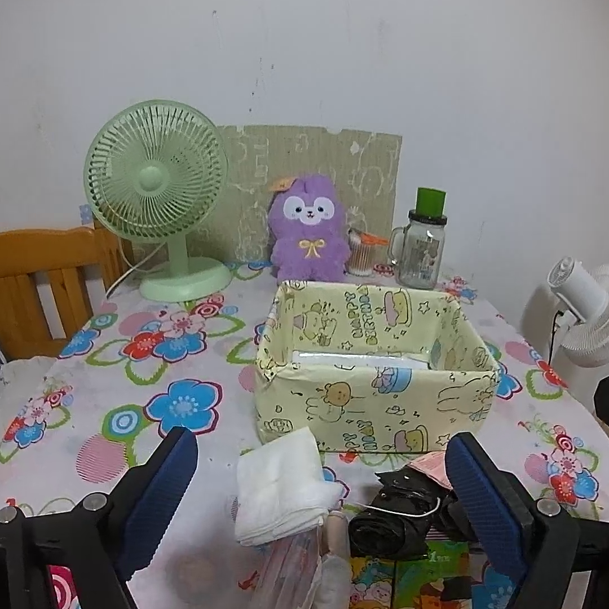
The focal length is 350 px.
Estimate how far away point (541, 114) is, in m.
0.574
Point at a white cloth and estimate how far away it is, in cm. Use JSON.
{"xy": [286, 495], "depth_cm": 21.4}
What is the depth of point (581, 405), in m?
0.357
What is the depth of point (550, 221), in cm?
72.4
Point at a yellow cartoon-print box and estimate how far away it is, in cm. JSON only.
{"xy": [354, 406], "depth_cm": 26.2}
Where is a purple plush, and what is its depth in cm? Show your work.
Pixel: (308, 221)
Endpoints: (273, 232), (344, 226)
Size in pixels = √((344 - 273)² + (232 - 226)²) = 71 px
Actual size ≈ 12.8 cm
Distance from the camera = focal length · actual size / size in pixels = 350 · 12.8 / 71 = 63.1 cm
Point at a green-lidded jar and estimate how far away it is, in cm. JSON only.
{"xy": [414, 248], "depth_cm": 59.6}
